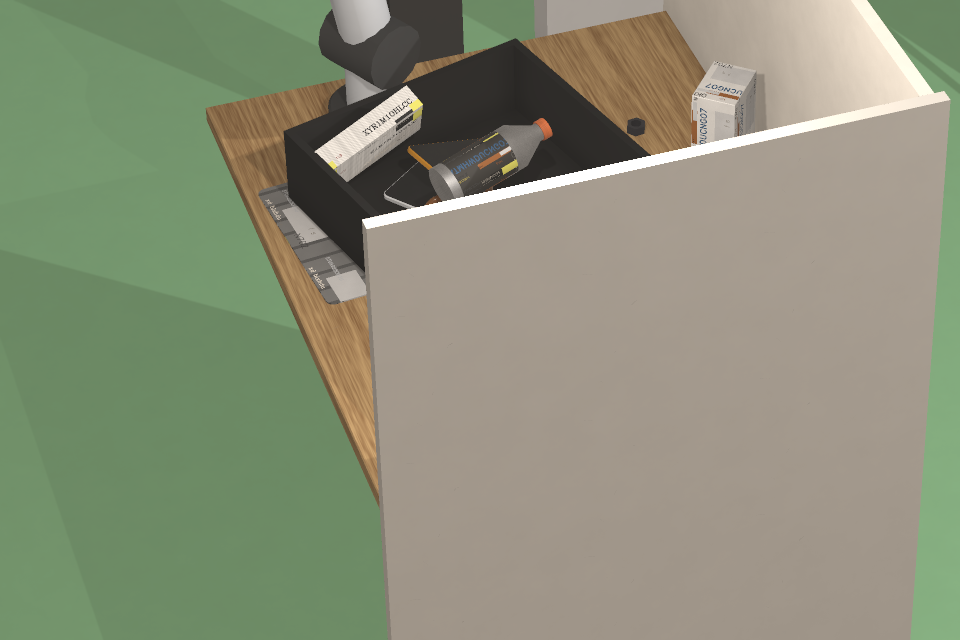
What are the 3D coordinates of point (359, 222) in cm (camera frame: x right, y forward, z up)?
(-16.9, 490.2, 13.7)

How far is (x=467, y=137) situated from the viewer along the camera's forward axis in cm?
518.6

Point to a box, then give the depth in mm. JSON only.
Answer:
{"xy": [373, 134], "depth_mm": 4989}

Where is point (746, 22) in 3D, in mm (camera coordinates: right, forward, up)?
(387, 5061, 432)

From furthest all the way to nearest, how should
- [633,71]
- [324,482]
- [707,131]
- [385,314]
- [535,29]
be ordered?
[535,29] → [324,482] → [633,71] → [707,131] → [385,314]

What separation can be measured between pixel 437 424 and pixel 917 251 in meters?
0.669

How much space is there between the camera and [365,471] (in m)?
4.657

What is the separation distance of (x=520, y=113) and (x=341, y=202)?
16.47 inches

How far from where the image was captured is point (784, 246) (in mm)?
4472

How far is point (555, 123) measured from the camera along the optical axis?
202.40 inches

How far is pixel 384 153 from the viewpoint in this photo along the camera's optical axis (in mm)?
5069

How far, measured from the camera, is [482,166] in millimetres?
4902

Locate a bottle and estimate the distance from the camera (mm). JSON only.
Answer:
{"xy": [488, 160], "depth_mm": 4905}

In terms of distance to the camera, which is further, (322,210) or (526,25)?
(526,25)

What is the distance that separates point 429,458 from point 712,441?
402 millimetres

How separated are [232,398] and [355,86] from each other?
3.615ft

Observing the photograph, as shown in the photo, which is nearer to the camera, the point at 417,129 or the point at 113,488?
the point at 417,129

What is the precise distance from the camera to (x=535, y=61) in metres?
5.130

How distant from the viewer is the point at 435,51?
6.493 metres
